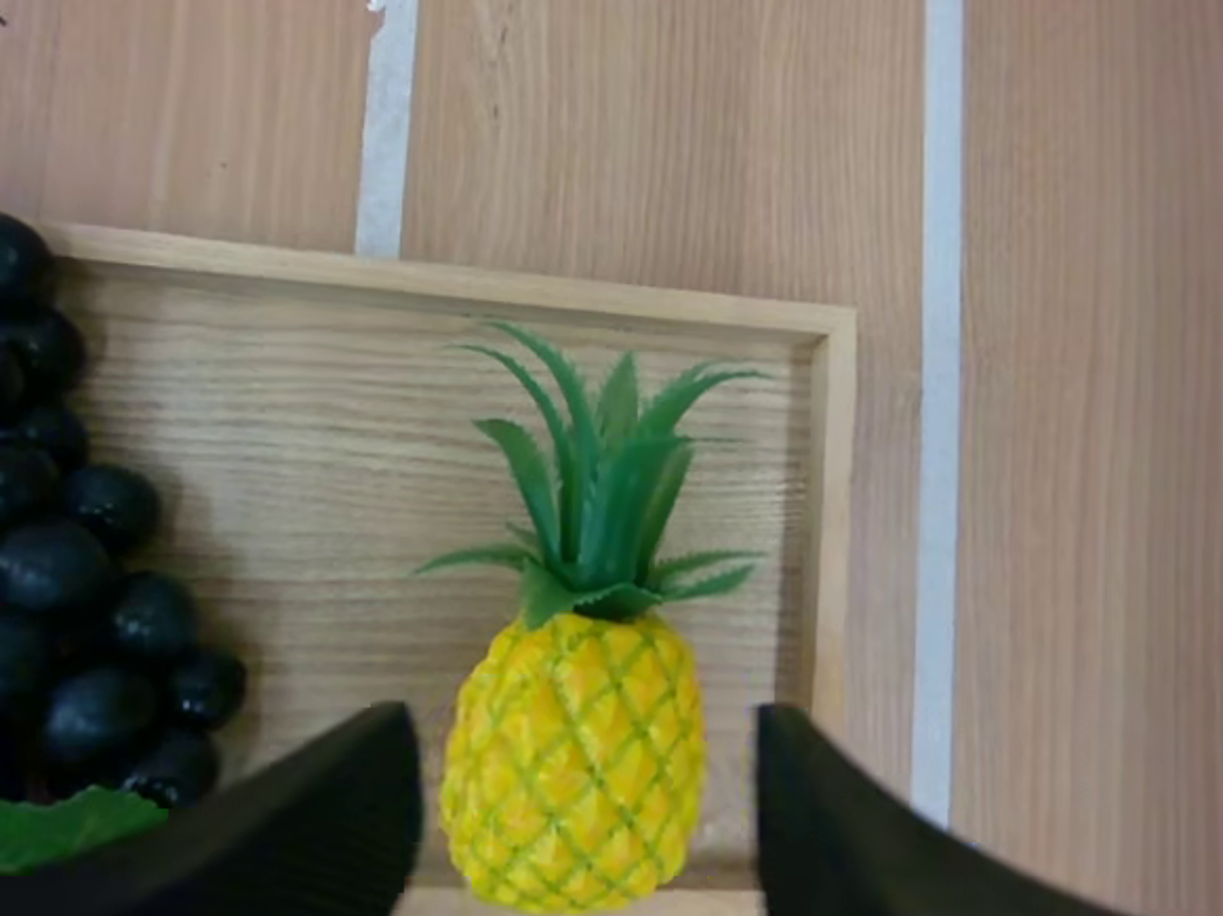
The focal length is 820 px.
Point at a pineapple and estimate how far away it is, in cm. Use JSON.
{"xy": [577, 738], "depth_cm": 16.1}
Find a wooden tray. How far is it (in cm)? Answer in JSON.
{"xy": [297, 399], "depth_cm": 21.1}
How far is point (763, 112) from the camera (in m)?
0.24
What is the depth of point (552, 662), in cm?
16.7
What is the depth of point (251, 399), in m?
0.21
